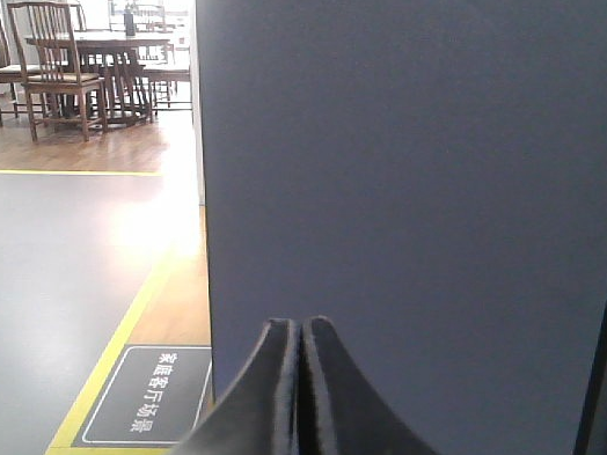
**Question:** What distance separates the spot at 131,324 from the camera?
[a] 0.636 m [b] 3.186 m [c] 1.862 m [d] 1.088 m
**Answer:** [c] 1.862 m

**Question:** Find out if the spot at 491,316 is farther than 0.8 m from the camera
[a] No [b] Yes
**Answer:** [a] No

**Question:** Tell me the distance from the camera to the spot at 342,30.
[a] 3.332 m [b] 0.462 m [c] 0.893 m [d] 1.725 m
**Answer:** [b] 0.462 m

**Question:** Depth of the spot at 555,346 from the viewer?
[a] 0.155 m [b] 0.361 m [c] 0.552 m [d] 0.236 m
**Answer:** [c] 0.552 m

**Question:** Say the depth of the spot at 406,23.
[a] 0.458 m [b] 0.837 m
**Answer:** [a] 0.458 m

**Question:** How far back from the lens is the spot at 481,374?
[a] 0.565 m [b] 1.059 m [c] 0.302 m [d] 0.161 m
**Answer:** [a] 0.565 m

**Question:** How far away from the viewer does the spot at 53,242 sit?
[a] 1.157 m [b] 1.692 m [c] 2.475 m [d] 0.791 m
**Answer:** [c] 2.475 m

